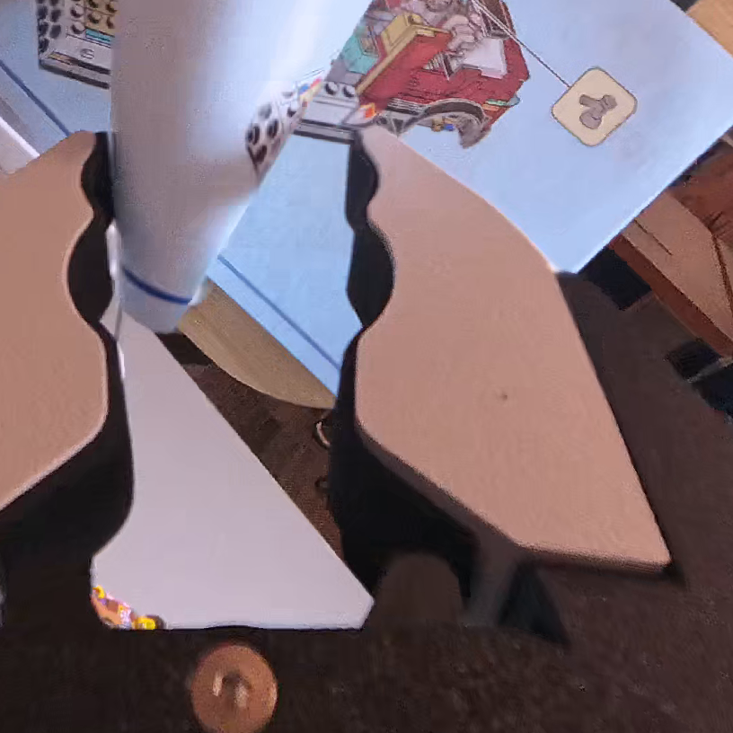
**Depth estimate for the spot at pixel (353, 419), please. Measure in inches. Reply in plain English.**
The camera is separated from the spot at pixel (353, 419) by 3.1 inches.

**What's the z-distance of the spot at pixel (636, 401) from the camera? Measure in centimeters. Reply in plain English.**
From where the picture was taken, the spot at pixel (636, 401) is about 8.5 centimeters away.

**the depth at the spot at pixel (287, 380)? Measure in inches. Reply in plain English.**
The spot at pixel (287, 380) has a depth from the camera of 8.4 inches.

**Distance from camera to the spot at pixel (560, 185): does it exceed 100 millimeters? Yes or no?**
Yes.

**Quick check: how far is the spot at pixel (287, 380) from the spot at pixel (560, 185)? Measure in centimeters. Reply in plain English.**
Going straight from the spot at pixel (287, 380) to the spot at pixel (560, 185) covers 9.0 centimeters.

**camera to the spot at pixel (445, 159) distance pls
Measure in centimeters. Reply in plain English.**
The estimated depth of the spot at pixel (445, 159) from the camera is 18.5 centimeters.

